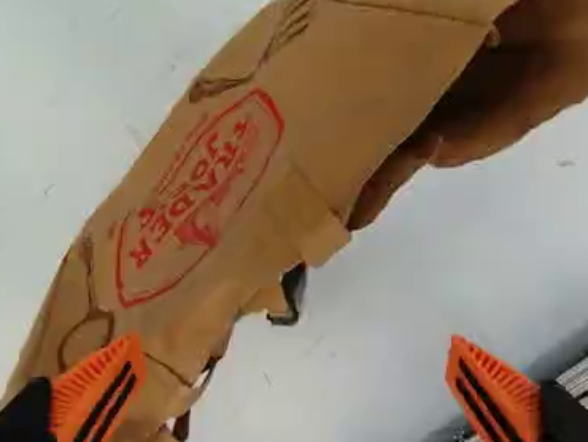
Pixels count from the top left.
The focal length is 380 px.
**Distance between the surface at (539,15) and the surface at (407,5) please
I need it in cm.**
4.8

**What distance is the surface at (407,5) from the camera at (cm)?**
15.4

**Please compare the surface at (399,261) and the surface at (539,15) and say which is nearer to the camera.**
surface at (539,15)

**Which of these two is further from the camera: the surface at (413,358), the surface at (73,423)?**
surface at (413,358)

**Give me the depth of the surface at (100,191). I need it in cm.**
44.4

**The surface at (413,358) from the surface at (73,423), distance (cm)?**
47.5

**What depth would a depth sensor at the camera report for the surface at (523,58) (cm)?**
15.2

